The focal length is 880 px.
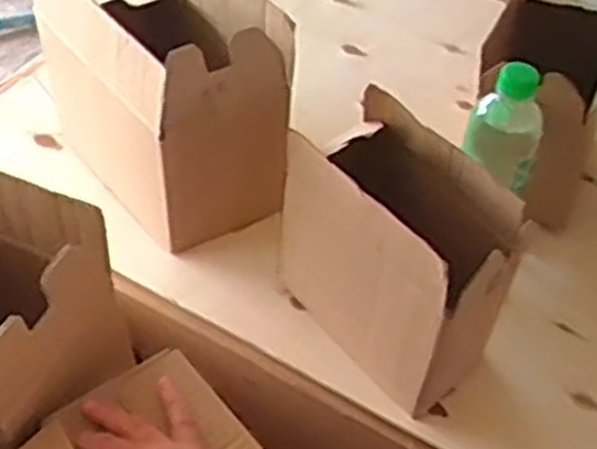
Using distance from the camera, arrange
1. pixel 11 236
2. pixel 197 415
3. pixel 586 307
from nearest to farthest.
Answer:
1. pixel 197 415
2. pixel 11 236
3. pixel 586 307

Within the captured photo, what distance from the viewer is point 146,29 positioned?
0.882 m

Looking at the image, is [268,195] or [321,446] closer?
[321,446]

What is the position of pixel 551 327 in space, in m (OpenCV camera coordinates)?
(0.237, 0.097, 0.832)

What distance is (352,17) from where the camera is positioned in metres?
1.187

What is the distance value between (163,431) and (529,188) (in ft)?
1.575

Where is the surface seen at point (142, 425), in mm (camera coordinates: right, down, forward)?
(-100, 128, 553)

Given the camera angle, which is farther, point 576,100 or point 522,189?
point 522,189

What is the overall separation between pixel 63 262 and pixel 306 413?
11.90 inches

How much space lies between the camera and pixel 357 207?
0.690 metres

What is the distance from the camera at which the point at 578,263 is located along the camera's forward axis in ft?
2.912

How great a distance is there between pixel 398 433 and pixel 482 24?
657mm

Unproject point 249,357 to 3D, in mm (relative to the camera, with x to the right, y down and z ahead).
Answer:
(-45, 120, 793)

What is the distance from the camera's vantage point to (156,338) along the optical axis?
82.8cm

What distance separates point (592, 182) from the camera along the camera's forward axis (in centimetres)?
96.2

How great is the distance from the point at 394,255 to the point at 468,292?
6.3 centimetres

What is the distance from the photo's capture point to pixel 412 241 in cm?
64.8

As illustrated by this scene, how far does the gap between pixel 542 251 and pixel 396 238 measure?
0.291 m

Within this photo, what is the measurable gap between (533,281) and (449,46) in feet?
1.388

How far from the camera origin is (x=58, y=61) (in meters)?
0.889

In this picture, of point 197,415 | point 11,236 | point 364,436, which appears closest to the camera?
point 197,415

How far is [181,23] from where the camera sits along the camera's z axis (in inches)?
34.96

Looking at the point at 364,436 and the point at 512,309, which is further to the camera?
the point at 512,309
